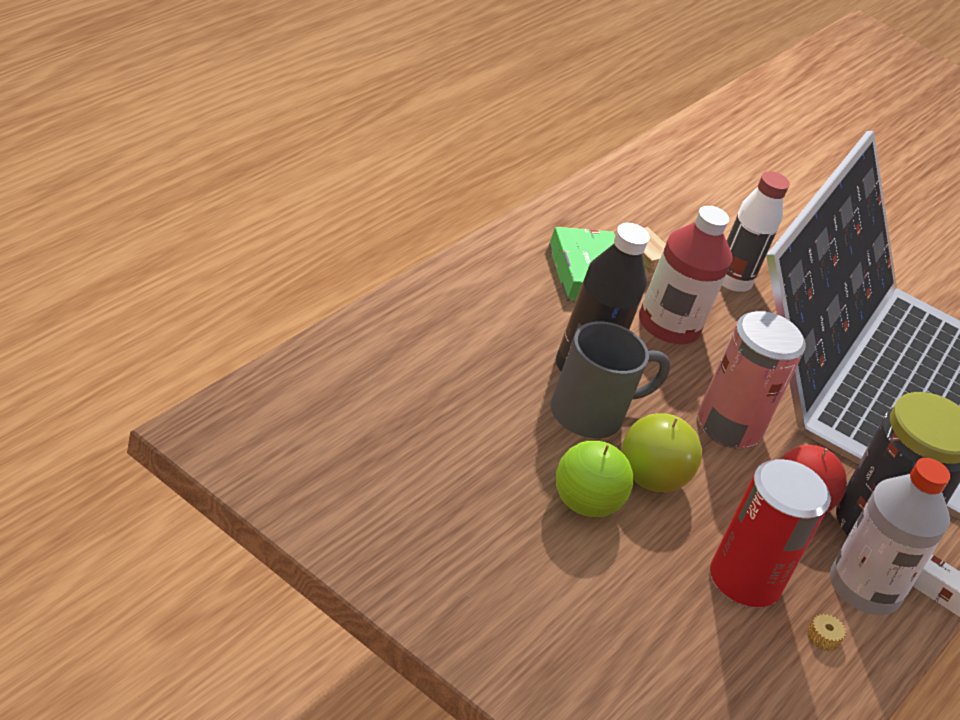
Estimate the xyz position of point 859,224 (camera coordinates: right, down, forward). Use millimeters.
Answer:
(392, -140, 1766)

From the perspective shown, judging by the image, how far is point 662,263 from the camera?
1.688 metres

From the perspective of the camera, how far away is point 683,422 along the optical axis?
60.23 inches

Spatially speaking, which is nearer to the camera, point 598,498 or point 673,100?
point 598,498

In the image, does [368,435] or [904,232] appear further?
[904,232]

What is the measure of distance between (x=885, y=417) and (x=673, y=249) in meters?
0.280

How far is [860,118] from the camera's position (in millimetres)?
2166

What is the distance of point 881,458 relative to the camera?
150.4 centimetres

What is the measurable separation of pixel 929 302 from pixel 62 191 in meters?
1.403

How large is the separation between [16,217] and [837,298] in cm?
138.7

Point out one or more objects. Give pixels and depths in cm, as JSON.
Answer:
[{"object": "bottle", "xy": [755, 230], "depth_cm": 176.4}, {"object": "can", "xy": [750, 379], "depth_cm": 156.2}]

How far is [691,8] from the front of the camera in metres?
3.658

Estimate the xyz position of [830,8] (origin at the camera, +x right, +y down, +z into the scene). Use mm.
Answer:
(783, -785, 3822)

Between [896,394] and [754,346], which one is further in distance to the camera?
[896,394]

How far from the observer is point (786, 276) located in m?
1.601

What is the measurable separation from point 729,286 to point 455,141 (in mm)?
1310

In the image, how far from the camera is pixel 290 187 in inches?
111.18

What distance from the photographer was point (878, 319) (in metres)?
1.819
